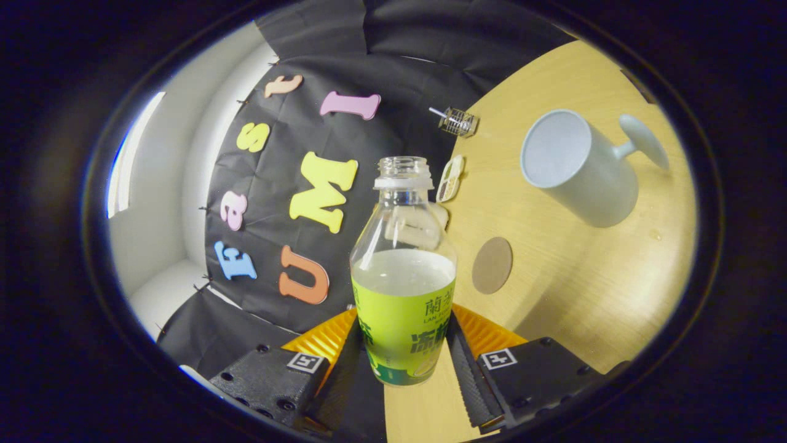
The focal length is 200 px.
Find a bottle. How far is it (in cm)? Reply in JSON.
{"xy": [403, 256], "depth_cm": 9.2}
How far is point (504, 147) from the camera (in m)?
0.346
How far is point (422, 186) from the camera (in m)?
0.098
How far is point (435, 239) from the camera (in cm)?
9.7
